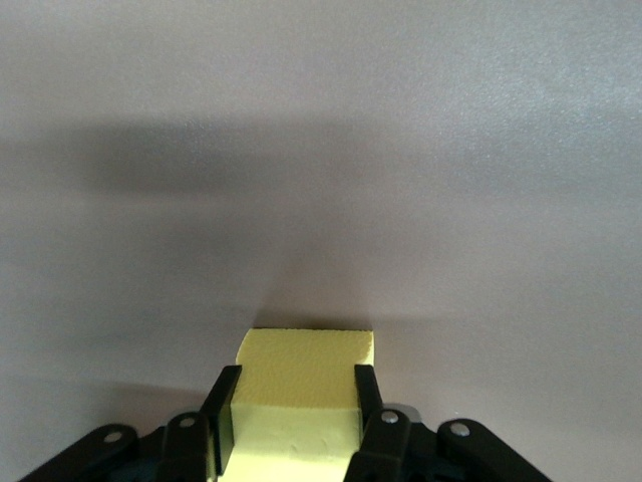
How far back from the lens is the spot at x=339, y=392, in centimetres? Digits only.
14.3
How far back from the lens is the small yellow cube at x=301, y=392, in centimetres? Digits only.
14.4
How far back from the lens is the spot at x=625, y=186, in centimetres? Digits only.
15.0
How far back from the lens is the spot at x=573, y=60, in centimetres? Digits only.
14.0
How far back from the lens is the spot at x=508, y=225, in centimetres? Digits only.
16.0
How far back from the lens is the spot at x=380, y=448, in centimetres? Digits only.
9.8
